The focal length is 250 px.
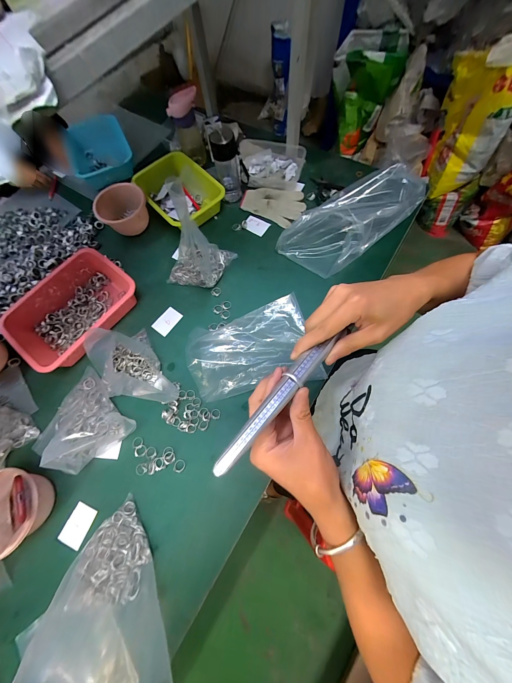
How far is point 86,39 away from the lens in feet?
1.039

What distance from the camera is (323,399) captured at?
43.0 centimetres

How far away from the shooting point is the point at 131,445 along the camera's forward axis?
576 mm

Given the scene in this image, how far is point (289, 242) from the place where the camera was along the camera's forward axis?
0.696 m

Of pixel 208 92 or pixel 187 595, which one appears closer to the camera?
pixel 187 595

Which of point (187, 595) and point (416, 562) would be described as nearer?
point (416, 562)

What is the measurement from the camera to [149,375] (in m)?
0.616

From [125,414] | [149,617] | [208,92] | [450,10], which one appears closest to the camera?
[149,617]

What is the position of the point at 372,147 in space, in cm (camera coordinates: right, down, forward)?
(69.3, -115.3, 148.1)

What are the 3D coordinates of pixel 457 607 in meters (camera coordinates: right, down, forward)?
(0.110, 0.146, 0.136)

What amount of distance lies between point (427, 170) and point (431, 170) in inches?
1.17

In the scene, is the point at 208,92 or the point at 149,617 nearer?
the point at 149,617

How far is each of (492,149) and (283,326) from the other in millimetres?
1519

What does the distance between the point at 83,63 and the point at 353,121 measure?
1749 millimetres

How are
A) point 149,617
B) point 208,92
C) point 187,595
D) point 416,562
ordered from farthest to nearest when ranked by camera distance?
point 208,92
point 187,595
point 149,617
point 416,562

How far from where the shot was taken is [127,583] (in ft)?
1.561

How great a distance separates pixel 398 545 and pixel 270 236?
76.6 cm

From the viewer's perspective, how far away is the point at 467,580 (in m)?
0.136

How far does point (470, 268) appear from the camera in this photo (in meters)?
0.310

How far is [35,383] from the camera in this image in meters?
0.651

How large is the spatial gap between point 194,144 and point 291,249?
21.59 inches

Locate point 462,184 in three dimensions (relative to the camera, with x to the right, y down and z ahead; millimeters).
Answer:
(1149, -872, 1383)

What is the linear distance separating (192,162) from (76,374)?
0.741 m
